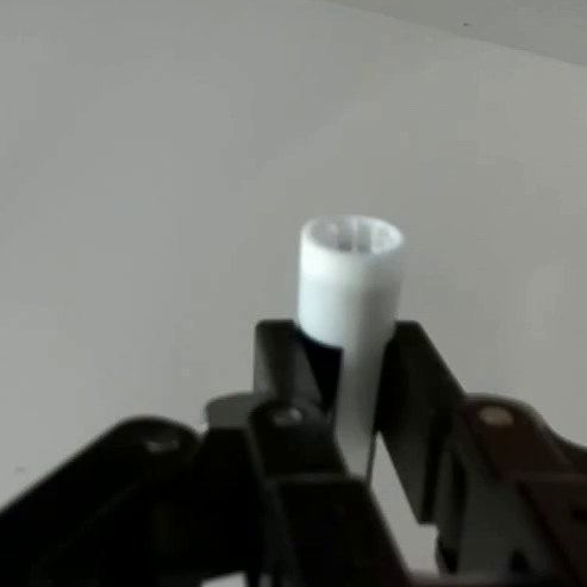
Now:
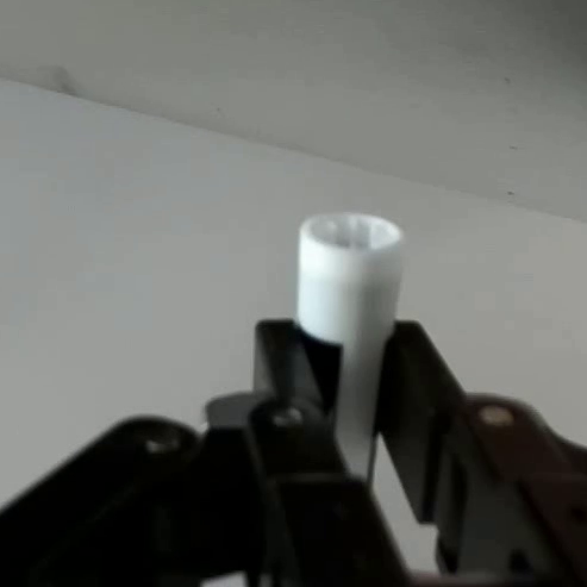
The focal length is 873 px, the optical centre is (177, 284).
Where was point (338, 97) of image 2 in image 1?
out of view
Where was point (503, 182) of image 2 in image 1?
[461, 14]
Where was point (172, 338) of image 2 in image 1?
[134, 159]
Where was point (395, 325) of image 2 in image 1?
on the gripper
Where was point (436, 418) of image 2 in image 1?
on the gripper
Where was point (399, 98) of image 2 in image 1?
out of view
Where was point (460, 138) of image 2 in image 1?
out of view
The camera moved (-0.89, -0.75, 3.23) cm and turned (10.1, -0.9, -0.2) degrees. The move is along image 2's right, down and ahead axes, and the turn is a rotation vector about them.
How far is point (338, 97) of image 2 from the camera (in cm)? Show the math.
Match in image 1: out of view, so can't triangulate
Estimated depth ≈ 51.9 cm
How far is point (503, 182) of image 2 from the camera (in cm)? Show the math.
Match in image 1: (461, 14)
Lens distortion: small
Without the rotation = (461, 14) rotated by (-10.1, 0.9, 0.2) degrees = (466, 176)
Parallax in x = 466 - 503 = -37 px
Pixels from centre = 466 - 177 = 289 px
Depth = (focal length * move right - pixels from centre * move ahead) / parallax = (873 * (-0.89) - 289 * 3.23) / (-37) = (-776.97 - 933.47) / (-37) = -1710.44 / (-37) = 46.2 cm
